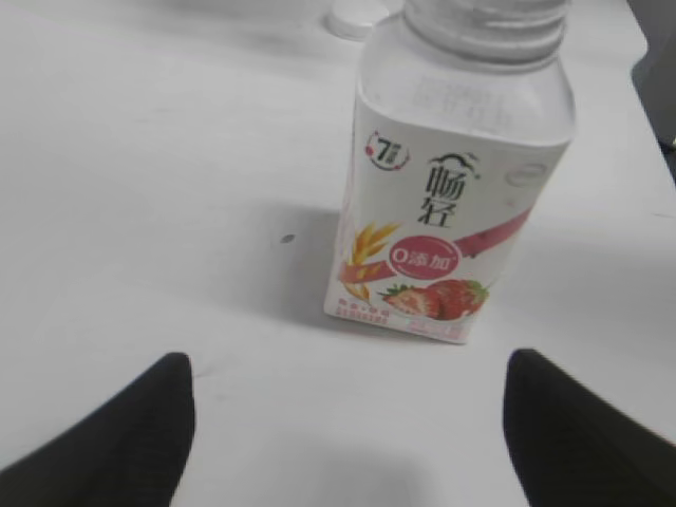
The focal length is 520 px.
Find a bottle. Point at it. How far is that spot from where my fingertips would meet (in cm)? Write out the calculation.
Where the fingertips would meet: at (349, 389), depth ≈ 12.0 cm
Bottle: at (455, 180), depth ≈ 12.6 cm
Ahead = object depth - fingertip depth = 12.6 - 12.0 = 0.6 cm
Right of the fingertips ≈ 2.6 cm
Down from the fingertips ≈ -4.9 cm
Straight-line distance = √(ahead² + right² + down²) = √(0.6² + 2.6² + (-4.9)²) = 5.6 cm
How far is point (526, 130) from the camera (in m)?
0.119
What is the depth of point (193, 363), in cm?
17.2
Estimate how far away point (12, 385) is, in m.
0.163
